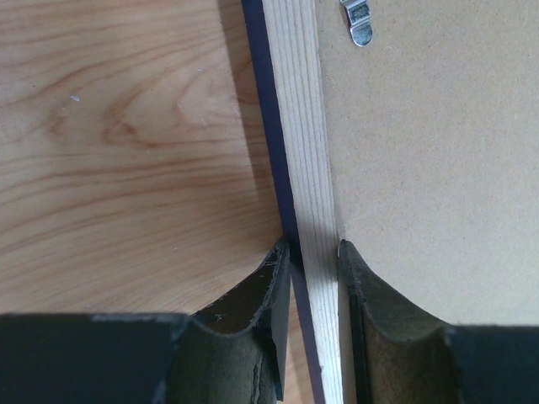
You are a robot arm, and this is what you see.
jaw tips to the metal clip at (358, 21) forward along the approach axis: 0.045 m
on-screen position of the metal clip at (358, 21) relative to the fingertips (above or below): above
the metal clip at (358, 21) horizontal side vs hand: right
